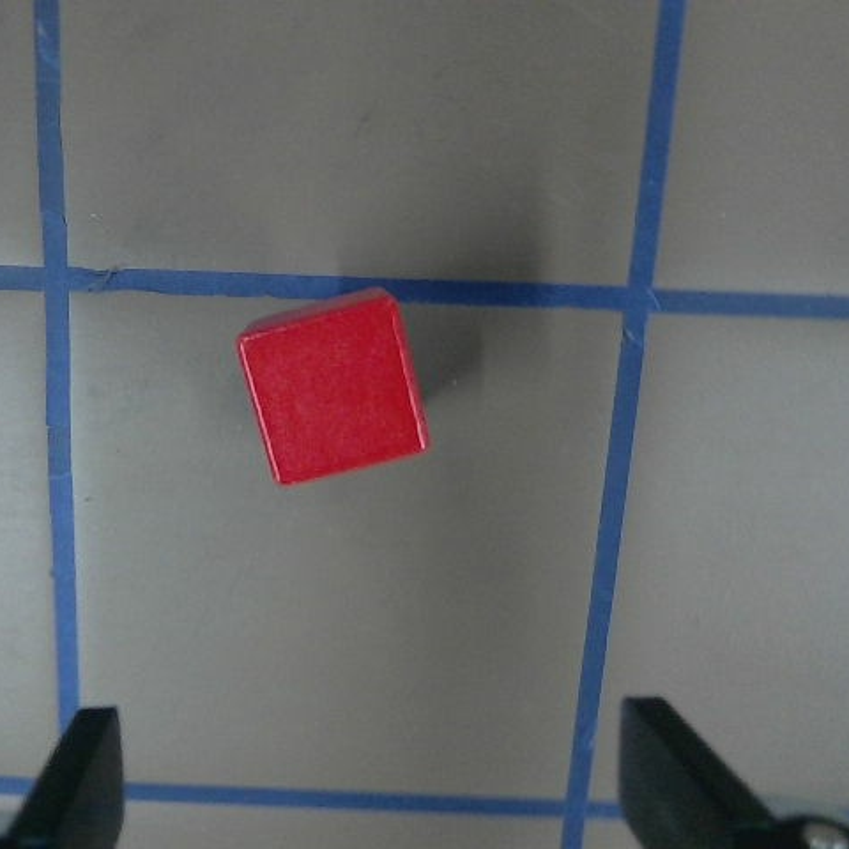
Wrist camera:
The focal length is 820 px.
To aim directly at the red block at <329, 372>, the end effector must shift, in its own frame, up.
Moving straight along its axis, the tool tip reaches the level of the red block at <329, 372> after 10cm.
